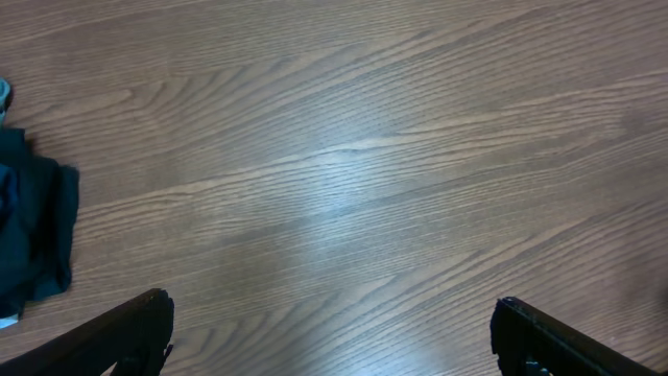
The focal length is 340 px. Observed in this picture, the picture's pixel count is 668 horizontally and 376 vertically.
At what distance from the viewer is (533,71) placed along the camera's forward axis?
0.442 meters

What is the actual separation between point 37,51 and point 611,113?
0.710 m

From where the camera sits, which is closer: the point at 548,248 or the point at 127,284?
the point at 127,284

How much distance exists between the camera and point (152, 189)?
377mm

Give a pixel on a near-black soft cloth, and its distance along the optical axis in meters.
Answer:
[41,240], 0.322 meters

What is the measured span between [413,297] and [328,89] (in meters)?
0.267

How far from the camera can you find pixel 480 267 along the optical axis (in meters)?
0.407

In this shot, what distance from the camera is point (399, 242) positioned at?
1.311 feet

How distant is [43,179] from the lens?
323 millimetres

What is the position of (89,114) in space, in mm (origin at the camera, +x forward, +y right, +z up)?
(378, -277, 84)

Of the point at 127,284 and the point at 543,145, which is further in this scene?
the point at 543,145

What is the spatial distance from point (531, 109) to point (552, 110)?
0.097 feet

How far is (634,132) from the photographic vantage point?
1.470 ft

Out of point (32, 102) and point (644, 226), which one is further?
point (644, 226)

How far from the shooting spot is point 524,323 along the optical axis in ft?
0.263

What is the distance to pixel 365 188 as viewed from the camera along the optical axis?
402 mm

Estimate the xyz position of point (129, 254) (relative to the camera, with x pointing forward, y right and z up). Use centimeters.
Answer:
(36.7, -22.4, -7.2)

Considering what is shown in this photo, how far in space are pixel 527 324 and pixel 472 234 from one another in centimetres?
35.4
